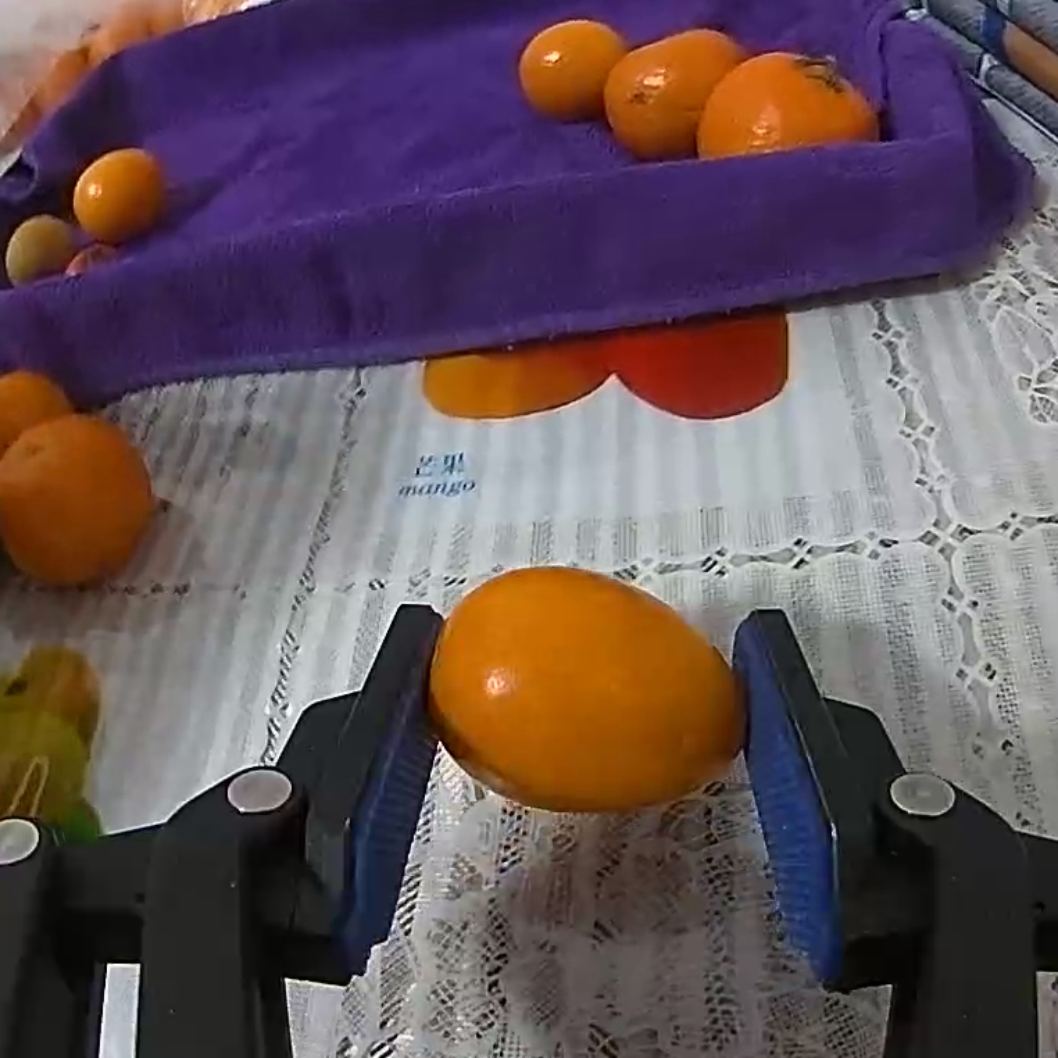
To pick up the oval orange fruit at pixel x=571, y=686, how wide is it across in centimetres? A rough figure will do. about 4 cm
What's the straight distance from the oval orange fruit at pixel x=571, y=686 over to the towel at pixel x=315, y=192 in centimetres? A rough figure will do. about 21 cm
